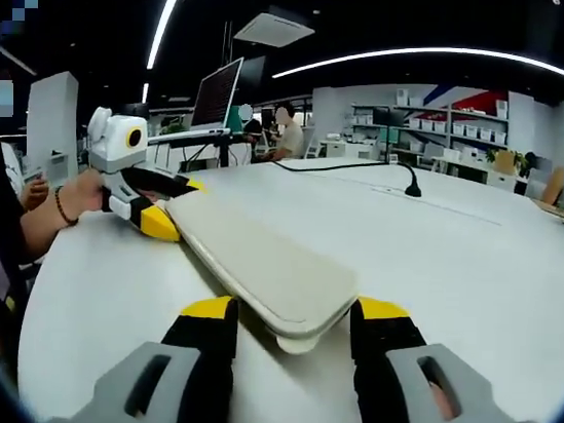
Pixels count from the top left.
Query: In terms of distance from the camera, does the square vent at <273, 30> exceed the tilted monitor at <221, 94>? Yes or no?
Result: yes
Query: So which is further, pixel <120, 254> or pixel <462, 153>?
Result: pixel <462, 153>
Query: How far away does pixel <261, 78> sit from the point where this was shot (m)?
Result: around 1.68 m
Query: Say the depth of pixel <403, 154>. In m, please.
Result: around 4.09 m
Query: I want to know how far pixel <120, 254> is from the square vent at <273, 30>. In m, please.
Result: around 3.35 m
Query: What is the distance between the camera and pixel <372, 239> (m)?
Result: around 0.22 m
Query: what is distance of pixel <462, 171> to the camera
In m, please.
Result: around 2.31 m
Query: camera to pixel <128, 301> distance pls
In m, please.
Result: around 0.12 m
